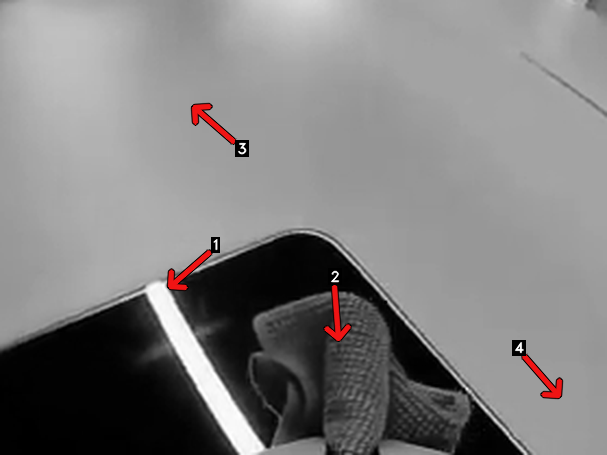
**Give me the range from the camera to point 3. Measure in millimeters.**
248 millimetres

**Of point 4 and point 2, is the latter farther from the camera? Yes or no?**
no

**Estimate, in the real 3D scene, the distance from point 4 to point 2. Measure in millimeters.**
101 millimetres

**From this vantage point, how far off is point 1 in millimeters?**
161 millimetres

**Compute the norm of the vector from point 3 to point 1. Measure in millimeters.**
125 millimetres

